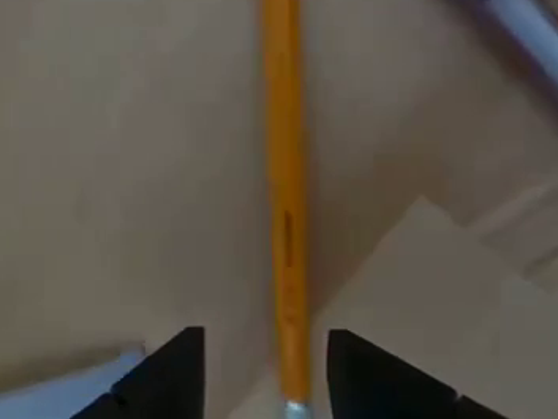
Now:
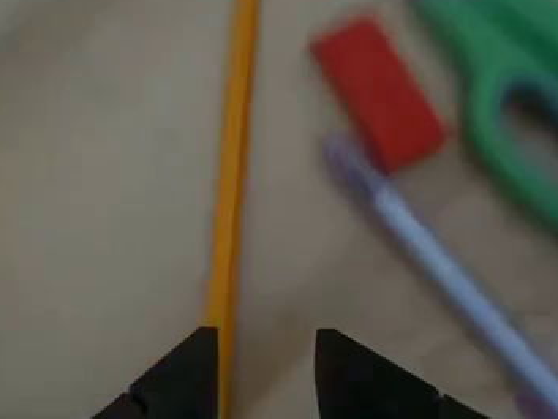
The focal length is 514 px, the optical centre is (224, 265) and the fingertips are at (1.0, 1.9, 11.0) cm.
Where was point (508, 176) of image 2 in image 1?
out of view
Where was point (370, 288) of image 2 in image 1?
[482, 122]
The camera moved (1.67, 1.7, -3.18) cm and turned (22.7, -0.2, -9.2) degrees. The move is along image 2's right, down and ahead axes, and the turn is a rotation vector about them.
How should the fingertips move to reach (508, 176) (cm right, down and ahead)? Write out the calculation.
Same point in image 1: out of view, so can't triangulate
Depth by eye ≈ 14.3 cm
Right of the camera = (x − centre x) × depth / focal length = (508 − 224) × 14.3 / 514 = 7.9 cm
Down from the camera = (y − centre y) × depth / focal length = (176 − 265) × 14.3 / 514 = -2.5 cm
Offset = (right, down, depth) − fingertips = (7.9, -2.5, 14.3) − (1.0, 1.9, 11.0) = (6.9, -4.4, 3.3) cm
Would closing now pinch that exact spot? no
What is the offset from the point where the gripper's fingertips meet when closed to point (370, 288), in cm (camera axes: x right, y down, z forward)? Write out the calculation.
Same point in image 1: (482, 122)
Lens distortion: small
Without the rotation = (482, 122) rotated by (-22.7, 0.2, 9.2) degrees = (484, 371)
Parallax in x = 484 − 370 = 114 px
Pixels from centre = 484 − 224 = 260 px
Depth = (focal length × move right − pixels from centre × move ahead) / parallax = (514 × 1.67 − 260 × (-3.18)) / 114 = (858.38 − (-826.8)) / 114 = 1685.18 / 114 = 14.8 cm
Right of the camera = (x − centre x) × depth / focal length = (370 − 224) × 14.8 / 514 = 4.2 cm
Down from the camera = (y − centre y) × depth / focal length = (288 − 265) × 14.8 / 514 = 0.7 cm
Offset = (right, down, depth) − fingertips = (4.2, 0.7, 14.8) − (1.0, 1.9, 11.0) = (3.2, -1.2, 3.8) cm
Would closing now pinch that exact spot? no
